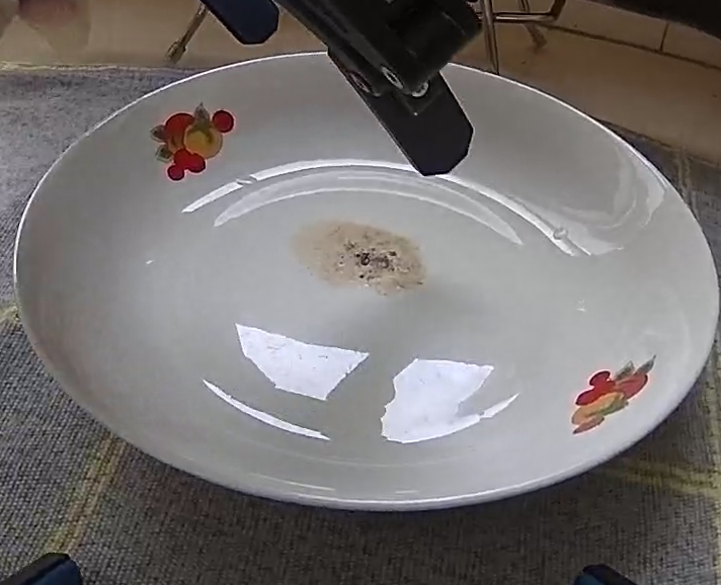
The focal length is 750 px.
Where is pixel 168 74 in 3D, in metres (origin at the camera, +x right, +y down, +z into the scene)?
(-0.082, -0.097, 0.315)

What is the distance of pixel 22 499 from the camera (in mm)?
158

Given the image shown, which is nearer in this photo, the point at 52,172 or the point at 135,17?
the point at 52,172

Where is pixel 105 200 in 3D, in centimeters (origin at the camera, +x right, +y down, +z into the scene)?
(-7.3, -2.8, 21.0)

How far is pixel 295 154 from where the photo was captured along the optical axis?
0.25 metres

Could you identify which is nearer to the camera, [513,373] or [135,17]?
[513,373]

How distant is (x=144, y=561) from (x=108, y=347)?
0.05m

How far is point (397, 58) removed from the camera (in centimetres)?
13.4

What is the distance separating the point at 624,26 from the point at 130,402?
0.34 meters

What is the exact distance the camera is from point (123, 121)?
22.4 centimetres

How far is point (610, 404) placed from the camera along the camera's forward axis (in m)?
0.16

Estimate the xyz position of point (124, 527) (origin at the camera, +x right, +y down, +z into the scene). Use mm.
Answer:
(-52, 51, 155)

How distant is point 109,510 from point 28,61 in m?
0.26

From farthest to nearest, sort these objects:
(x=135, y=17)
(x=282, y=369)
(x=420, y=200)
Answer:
(x=135, y=17) > (x=420, y=200) > (x=282, y=369)

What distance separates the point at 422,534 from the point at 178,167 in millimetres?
140

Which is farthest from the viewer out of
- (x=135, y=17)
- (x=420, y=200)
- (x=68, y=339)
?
(x=135, y=17)

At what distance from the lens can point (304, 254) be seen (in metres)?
0.22

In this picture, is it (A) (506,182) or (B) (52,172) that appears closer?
(B) (52,172)

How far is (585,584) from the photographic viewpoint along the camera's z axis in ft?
0.40

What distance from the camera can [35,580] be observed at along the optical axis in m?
0.11

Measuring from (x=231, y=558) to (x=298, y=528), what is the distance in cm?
1.6

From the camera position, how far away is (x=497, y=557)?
15.6 cm

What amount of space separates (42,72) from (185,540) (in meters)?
0.25
